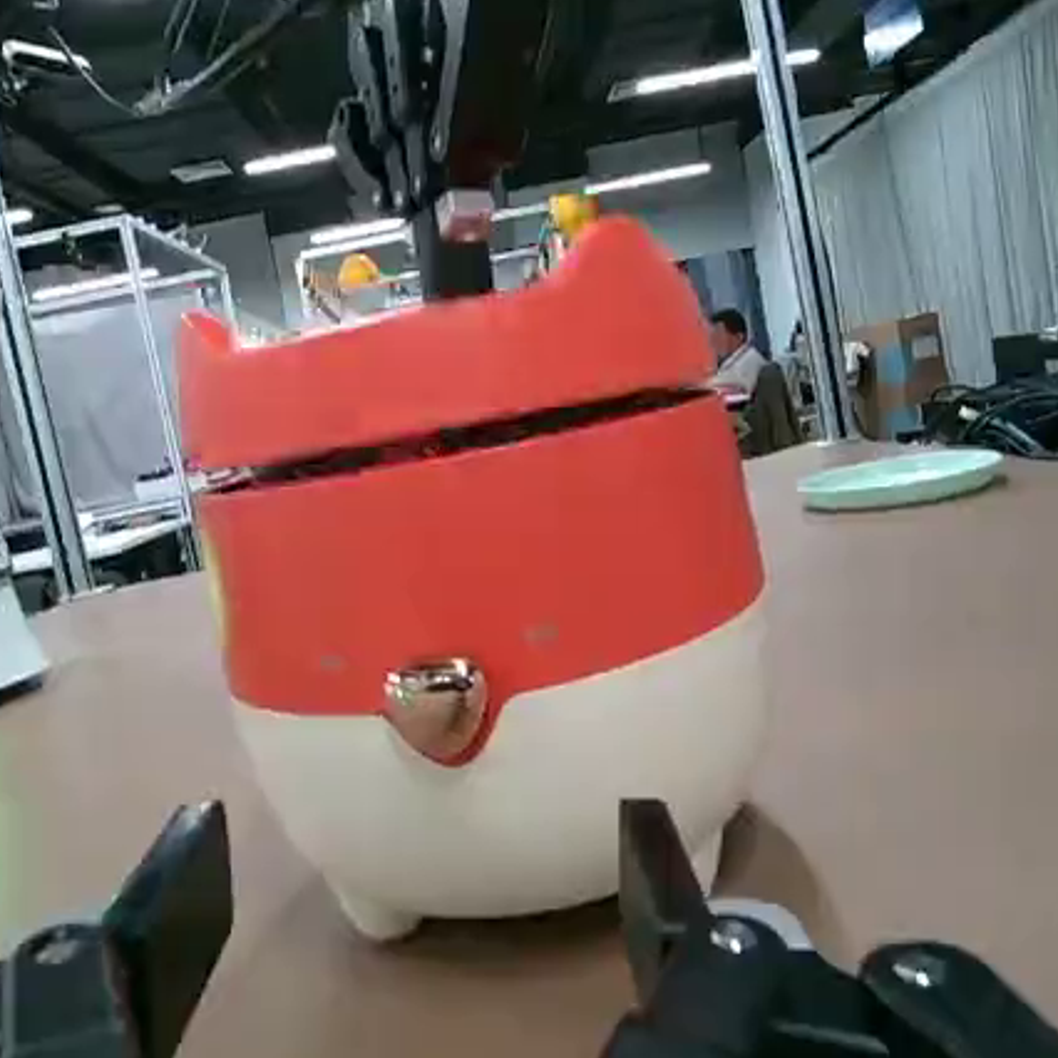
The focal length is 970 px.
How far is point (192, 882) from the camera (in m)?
0.126
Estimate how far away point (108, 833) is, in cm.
43.1
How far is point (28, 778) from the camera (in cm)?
54.4
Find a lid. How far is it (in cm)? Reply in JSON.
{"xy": [609, 326], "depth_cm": 24.3}
